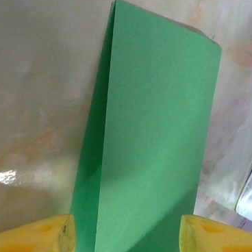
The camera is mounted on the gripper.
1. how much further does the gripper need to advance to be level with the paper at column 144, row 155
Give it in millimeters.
Something like 20 millimeters.
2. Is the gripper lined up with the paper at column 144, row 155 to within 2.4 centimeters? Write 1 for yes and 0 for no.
1
